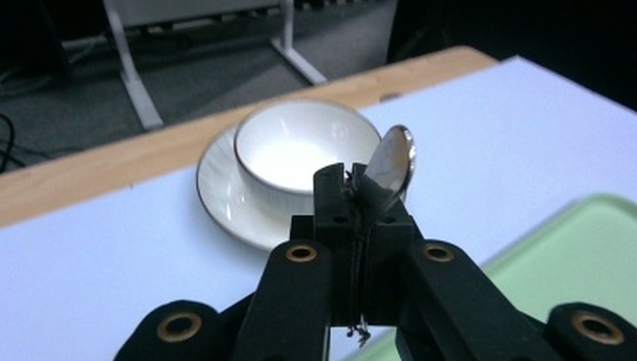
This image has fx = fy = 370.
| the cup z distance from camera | 0.326 metres |
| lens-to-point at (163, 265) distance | 0.274 metres |
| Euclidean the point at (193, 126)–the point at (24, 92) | 1.524 metres |
